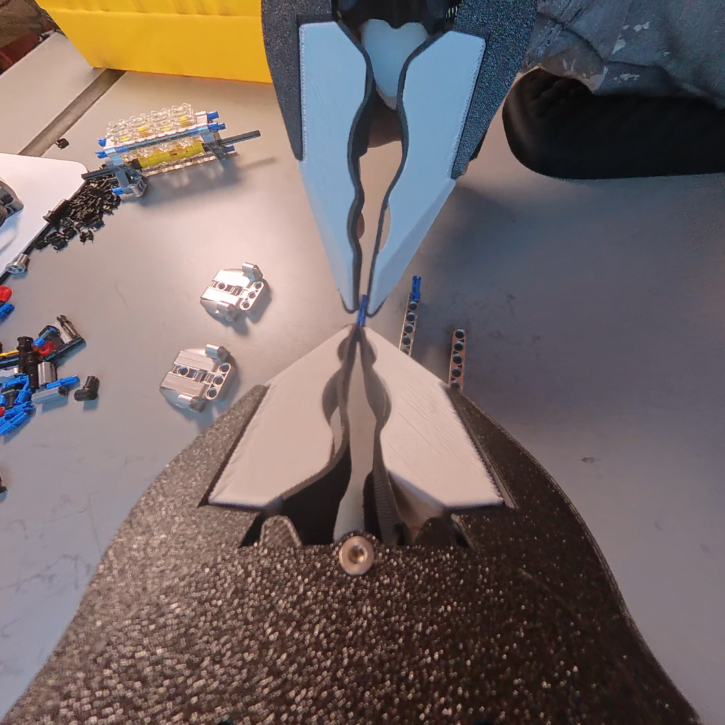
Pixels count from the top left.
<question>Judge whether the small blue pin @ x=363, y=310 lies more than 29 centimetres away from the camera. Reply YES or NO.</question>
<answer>NO</answer>
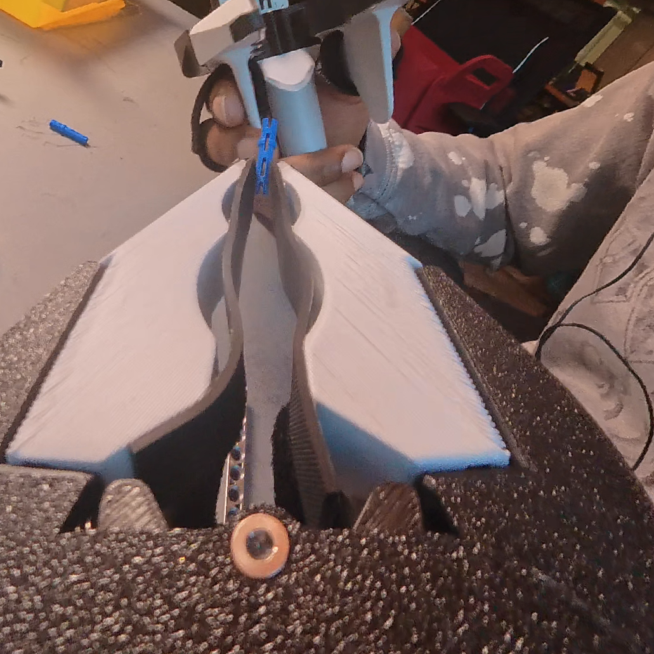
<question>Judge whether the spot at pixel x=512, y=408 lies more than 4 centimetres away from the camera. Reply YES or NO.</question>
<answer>YES</answer>
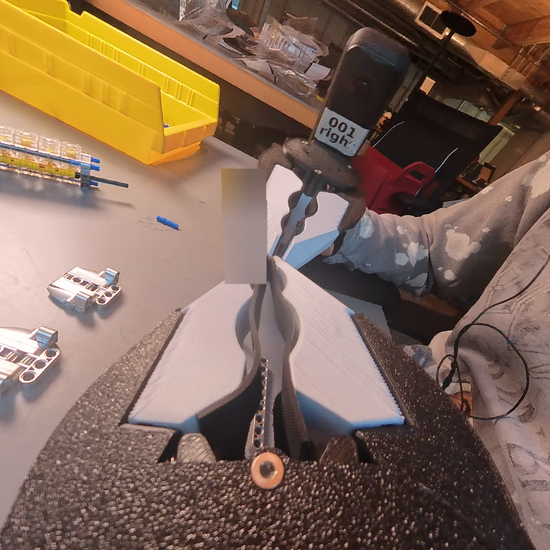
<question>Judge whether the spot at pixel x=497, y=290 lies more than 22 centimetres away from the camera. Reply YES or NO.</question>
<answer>YES</answer>
